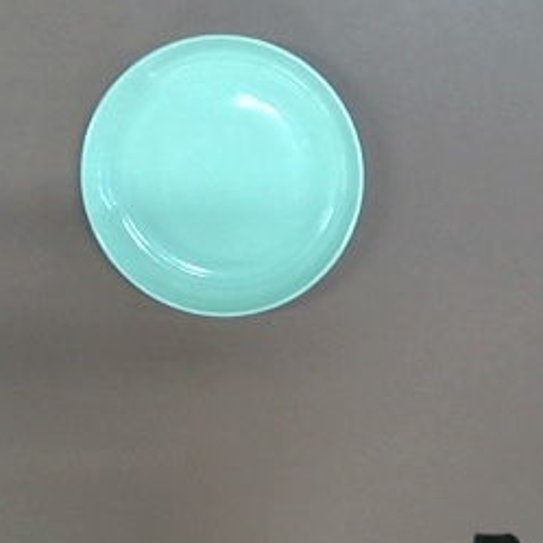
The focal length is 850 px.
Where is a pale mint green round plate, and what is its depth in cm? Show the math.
Pixel: (219, 153)
Edges: (81, 175), (363, 175)
Size in the image = 363 - 81 = 282 px
Physical size ≈ 19.8 cm
Depth = focal length × physical size / size in the image = 850 × 19.8 / 282 = 59.7 cm
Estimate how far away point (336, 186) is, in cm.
60.7
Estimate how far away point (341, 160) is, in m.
0.601
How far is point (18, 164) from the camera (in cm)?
62.1
